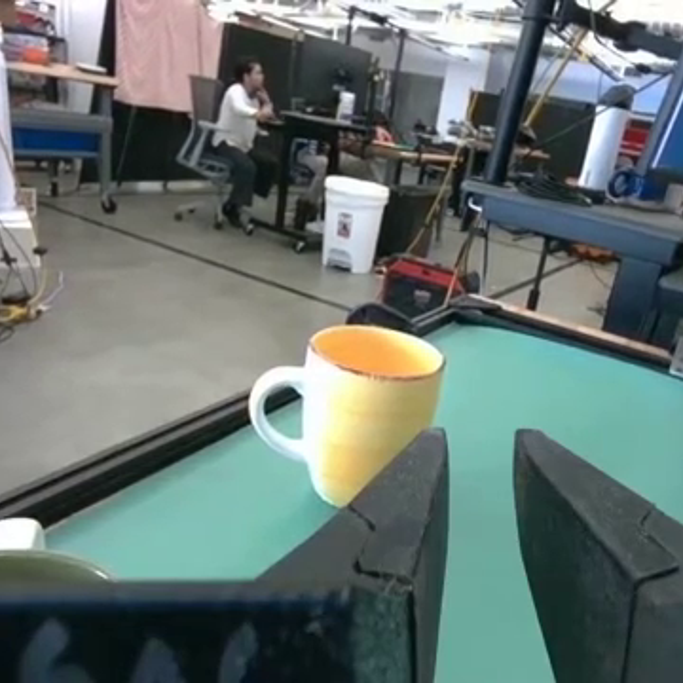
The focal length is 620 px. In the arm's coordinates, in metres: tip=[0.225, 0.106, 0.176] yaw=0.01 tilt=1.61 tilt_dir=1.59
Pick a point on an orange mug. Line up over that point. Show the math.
Orange mug: pixel (355, 410)
Going straight down, the gripper lands: below the image
Offset right in the image ≈ -0.037 m
Offset up in the image ≈ 0.240 m
Image right, in the arm's axes = (cos(yaw), sin(yaw)) = (cos(0.01), sin(0.01)) = (1.000, 0.010)
Image up, in the arm's axes = (-sin(yaw), cos(yaw)) = (-0.010, 1.000)
Move = offset right · image right + offset up · image up = -0.037 · (1.000, 0.010) + 0.240 · (-0.010, 1.000) = (-0.039, 0.240) m
Goal = tip + move = (0.225, 0.106) + (-0.039, 0.240) = (0.186, 0.346) m
Length of the move = √((-0.039)² + 0.240²) = 0.243 m
Lined up before moving (within 0.02 m)? 0.243 ≥ 0.02, so no
